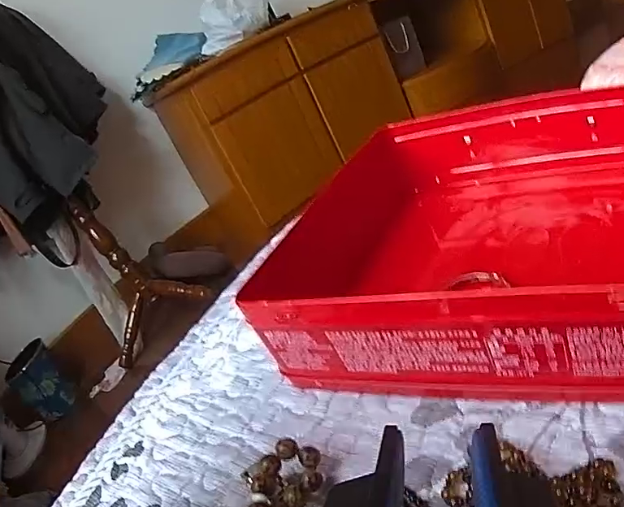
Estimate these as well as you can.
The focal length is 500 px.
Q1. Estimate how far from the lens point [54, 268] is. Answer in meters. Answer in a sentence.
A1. Point [54, 268] appears at a camera distance of 1.771 meters.

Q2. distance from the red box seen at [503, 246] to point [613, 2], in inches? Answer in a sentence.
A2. Measured in 3D, the distance from the red box seen at [503, 246] to point [613, 2] is 159.5 inches.

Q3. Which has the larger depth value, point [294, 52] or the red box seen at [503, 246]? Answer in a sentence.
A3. Between point [294, 52] and the red box seen at [503, 246], the greater distance from the camera belongs to point [294, 52].

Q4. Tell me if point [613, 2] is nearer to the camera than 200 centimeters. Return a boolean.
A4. false

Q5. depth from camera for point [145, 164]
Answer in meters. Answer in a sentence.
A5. Point [145, 164] lies at roughly 1.899 meters from the camera.

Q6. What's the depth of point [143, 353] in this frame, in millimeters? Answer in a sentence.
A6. Along the camera's viewing axis, point [143, 353] is 1652 millimeters out.

